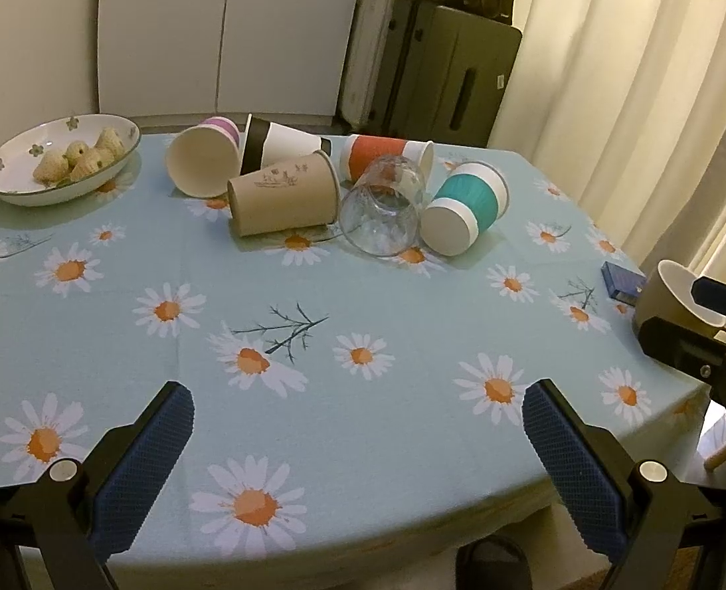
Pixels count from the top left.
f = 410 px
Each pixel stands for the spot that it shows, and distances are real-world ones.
Euclidean distance pixel (x=525, y=351) to pixel (x=91, y=441) - 32 centimetres
further back: pixel (x=543, y=425) or pixel (x=523, y=115) - Pixel (x=523, y=115)
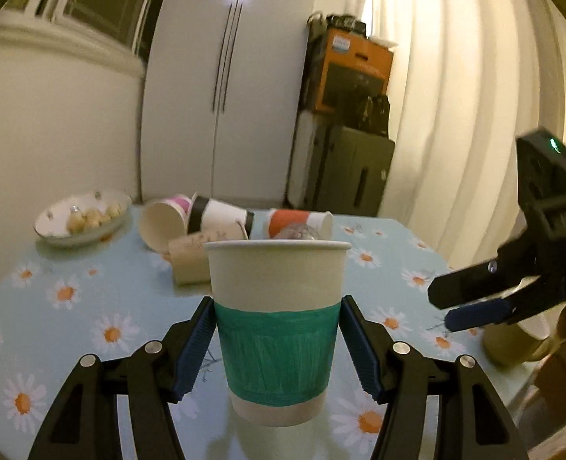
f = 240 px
Euclidean distance pixel (x=278, y=368) to pixel (x=293, y=278) - 4 centimetres
further back: pixel (x=256, y=203) or pixel (x=270, y=53) - Pixel (x=256, y=203)
